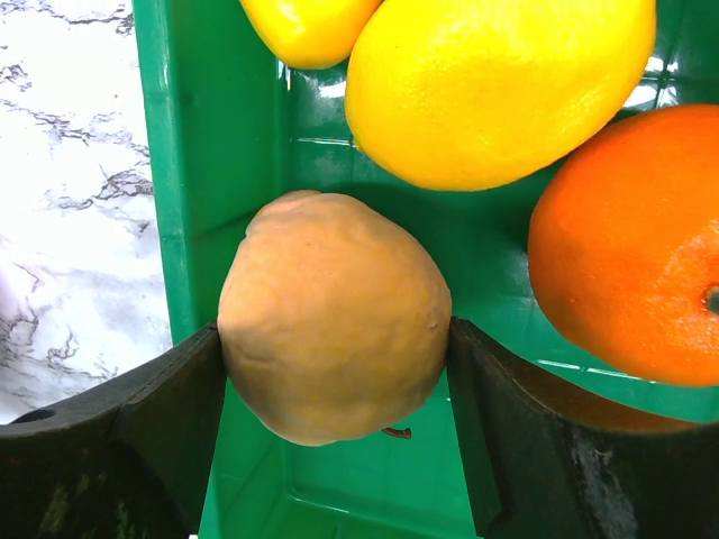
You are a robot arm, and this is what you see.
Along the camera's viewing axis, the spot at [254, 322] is 0.12 metres out.
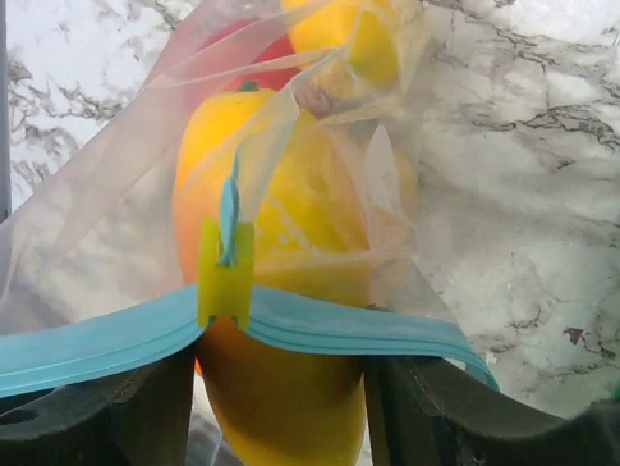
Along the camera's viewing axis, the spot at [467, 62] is 0.25 metres out.
